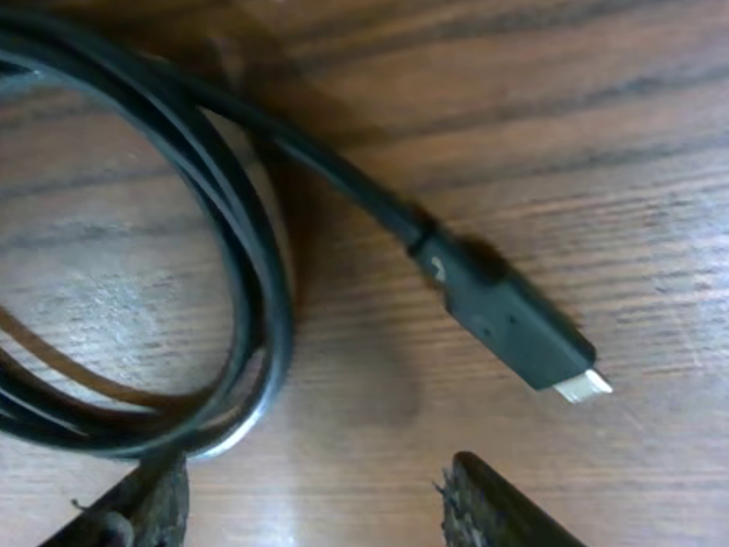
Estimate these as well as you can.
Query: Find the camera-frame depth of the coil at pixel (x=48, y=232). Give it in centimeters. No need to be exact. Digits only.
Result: 9
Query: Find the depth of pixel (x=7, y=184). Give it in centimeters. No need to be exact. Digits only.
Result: 9
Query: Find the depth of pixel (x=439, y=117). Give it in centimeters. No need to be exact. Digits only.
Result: 8
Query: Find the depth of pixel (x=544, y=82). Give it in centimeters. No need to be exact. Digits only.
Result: 7
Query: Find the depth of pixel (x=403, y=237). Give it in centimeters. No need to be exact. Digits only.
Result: 8
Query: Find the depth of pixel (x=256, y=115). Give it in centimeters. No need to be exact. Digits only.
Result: 8
